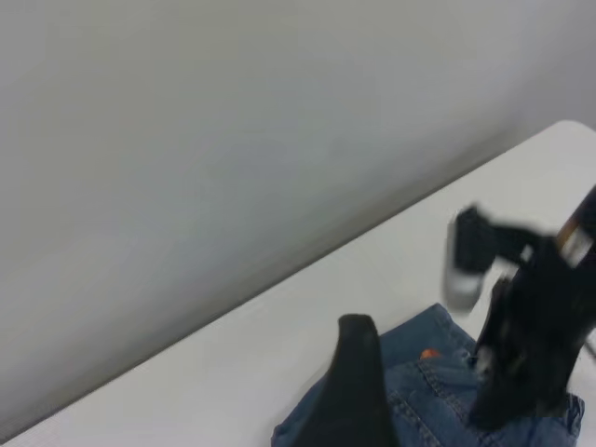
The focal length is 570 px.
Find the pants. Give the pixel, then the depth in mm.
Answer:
[438,400], 582 mm

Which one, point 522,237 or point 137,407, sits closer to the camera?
point 522,237

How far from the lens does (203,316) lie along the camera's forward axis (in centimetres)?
78.5

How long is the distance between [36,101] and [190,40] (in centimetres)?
13.4

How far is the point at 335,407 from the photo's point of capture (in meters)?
0.089

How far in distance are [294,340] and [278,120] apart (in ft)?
0.843

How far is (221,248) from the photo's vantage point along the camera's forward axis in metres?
0.717

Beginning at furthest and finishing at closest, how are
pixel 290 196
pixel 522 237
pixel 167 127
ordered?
1. pixel 290 196
2. pixel 167 127
3. pixel 522 237

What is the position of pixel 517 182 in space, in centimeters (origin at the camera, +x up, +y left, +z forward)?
(7.0, -30.5, 82.5)

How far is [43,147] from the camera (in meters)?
0.480

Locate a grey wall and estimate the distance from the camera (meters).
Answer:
(233, 140), 0.604 meters

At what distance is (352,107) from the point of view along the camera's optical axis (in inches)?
26.87

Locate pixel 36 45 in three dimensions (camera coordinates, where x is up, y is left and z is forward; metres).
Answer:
(0.135, 0.195, 0.420)

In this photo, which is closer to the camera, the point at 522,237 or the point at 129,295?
the point at 522,237

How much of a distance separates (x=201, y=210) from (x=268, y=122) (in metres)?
0.128

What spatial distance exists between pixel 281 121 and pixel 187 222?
0.513 ft

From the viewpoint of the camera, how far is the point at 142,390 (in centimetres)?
64.4

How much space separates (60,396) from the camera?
710 mm

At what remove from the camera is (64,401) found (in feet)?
2.317
